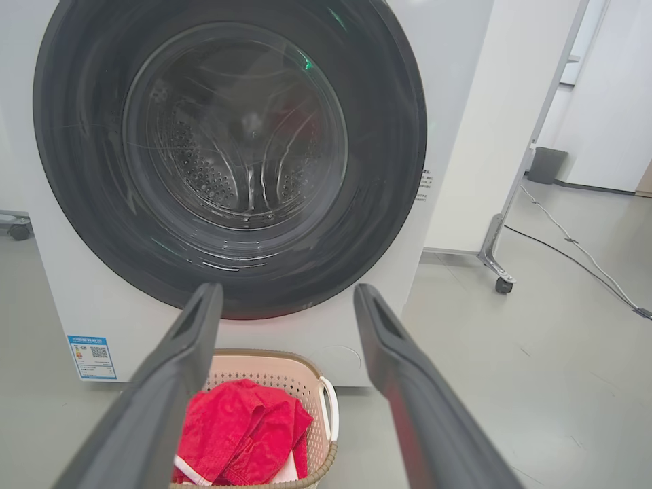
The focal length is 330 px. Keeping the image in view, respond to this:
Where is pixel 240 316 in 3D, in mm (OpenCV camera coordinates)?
(-128, 108, 490)

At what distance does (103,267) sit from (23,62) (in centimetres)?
28.0

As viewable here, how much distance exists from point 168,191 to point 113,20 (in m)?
0.217

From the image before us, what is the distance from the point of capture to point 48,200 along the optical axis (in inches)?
16.09

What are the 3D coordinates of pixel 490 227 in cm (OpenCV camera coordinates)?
(57.5, -5.7, 122.6)

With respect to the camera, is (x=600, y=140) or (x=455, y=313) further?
(x=600, y=140)

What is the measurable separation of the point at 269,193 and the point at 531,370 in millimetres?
766

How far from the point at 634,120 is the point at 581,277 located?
7.867 feet

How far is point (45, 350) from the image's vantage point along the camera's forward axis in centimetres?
63.1

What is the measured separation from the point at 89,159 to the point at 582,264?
1.783 m

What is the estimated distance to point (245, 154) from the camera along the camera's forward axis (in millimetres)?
463

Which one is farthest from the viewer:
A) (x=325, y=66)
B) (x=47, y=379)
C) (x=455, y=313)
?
(x=455, y=313)

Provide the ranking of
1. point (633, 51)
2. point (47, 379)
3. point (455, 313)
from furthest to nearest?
point (633, 51) > point (455, 313) > point (47, 379)

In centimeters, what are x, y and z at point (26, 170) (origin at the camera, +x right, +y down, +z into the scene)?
(-38.4, -9.6, 38.3)

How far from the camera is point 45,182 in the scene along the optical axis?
0.395 m

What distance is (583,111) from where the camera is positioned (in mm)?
2883

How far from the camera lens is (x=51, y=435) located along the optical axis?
48.7cm

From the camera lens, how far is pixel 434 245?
124.5cm

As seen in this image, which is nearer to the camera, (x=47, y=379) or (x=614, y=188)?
(x=47, y=379)

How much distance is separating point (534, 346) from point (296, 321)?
721 mm

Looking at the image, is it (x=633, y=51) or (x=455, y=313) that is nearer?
(x=455, y=313)

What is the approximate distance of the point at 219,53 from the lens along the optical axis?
392mm

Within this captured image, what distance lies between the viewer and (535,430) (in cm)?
67.5
